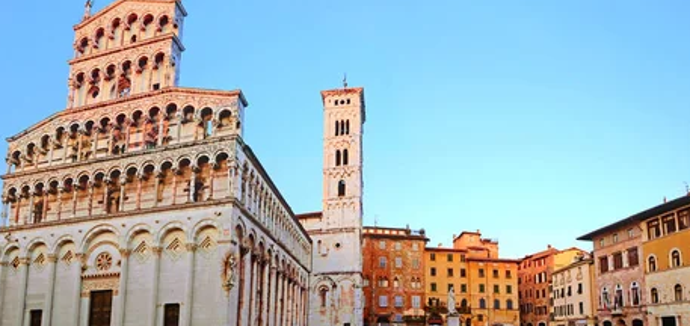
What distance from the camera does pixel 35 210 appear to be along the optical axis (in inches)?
1603

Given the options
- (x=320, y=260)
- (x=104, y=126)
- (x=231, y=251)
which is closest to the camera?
(x=231, y=251)

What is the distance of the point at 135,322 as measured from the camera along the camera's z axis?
115 ft

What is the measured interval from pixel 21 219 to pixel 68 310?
25.6ft

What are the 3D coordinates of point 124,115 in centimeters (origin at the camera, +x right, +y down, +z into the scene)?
(-1343, -290, 3972)

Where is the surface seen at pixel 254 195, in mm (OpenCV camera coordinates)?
(-5645, 2031, 40351)

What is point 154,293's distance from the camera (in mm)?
34524

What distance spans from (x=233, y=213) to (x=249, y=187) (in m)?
5.35

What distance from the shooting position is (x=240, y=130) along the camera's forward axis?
121 ft

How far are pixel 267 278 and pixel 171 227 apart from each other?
10345 mm

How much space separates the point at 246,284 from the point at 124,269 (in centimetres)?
670

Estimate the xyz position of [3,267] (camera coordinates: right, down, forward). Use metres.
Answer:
(-20.75, 6.39, 39.89)

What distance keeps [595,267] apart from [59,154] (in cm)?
4499

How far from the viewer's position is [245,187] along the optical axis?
3732 cm

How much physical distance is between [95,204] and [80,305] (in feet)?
19.5

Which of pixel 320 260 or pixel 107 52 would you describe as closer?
pixel 107 52

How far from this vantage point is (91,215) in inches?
1486

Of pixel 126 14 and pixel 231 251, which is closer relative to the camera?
pixel 231 251

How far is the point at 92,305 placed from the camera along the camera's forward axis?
36797mm

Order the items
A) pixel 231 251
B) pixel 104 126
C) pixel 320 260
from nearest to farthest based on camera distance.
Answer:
pixel 231 251 < pixel 104 126 < pixel 320 260

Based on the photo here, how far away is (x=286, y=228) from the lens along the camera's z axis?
5373cm

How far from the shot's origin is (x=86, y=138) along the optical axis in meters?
41.0
